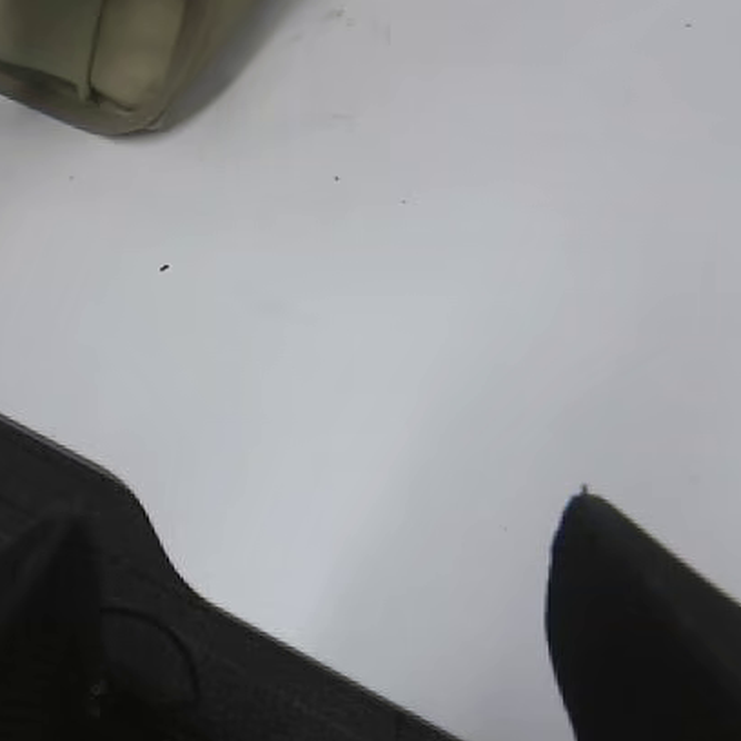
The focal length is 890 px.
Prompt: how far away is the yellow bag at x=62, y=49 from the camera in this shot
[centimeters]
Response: 34.3

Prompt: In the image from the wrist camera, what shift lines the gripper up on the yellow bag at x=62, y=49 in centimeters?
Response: 9.6 left / 5.0 up

